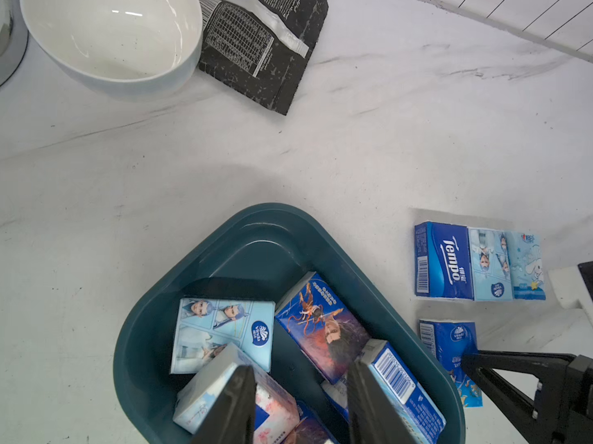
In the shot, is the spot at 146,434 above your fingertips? No.
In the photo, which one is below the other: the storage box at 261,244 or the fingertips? The fingertips.
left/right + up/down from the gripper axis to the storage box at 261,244 29 millimetres left, 48 millimetres down.
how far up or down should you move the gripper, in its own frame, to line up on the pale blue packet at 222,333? 78 millimetres down.
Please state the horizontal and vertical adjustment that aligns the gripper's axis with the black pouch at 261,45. 32 millimetres left, 109 millimetres up.
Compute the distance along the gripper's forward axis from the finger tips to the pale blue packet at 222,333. 87 millimetres forward.
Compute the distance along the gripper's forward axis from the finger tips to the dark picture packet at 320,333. 100 millimetres forward.
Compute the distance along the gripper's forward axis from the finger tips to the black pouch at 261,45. 262 millimetres forward.
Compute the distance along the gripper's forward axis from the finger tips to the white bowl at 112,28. 226 millimetres forward.
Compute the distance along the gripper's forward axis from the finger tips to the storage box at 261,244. 156 millimetres forward.
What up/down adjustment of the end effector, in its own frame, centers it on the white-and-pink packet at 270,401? 106 millimetres down.
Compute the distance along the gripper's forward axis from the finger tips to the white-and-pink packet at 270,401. 56 millimetres forward.
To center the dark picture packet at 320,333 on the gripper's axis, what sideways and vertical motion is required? 22 millimetres right, 93 millimetres down.
